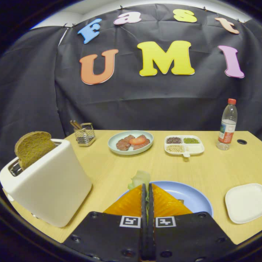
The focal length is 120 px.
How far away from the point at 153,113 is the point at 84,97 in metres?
0.53

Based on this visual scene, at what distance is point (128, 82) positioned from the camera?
28.42 inches

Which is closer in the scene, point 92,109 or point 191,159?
point 191,159

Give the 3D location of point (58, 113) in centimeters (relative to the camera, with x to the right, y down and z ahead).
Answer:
(-61.6, -16.0, 84.4)

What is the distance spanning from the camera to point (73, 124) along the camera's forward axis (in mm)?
469

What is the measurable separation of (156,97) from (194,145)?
0.43 meters

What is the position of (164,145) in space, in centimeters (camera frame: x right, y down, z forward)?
(13.6, 7.0, 47.0)

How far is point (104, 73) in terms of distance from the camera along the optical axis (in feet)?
2.40

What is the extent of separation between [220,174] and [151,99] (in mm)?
616

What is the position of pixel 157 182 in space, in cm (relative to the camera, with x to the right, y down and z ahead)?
(6.0, 14.3, 25.8)

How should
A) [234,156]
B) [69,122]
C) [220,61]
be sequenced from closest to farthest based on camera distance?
[234,156] → [220,61] → [69,122]

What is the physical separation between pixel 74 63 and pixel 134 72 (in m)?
0.53

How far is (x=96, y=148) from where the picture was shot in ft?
1.77

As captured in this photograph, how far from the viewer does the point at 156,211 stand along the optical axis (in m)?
0.07

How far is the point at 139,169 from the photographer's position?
36.2cm

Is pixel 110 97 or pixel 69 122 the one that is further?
pixel 69 122

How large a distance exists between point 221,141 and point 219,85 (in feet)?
1.56

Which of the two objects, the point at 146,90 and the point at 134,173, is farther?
the point at 146,90

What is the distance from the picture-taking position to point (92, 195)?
262mm

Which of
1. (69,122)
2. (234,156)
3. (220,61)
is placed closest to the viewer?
(234,156)

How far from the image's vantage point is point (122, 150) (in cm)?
48.0

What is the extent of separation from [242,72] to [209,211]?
940 mm

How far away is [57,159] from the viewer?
0.19 meters
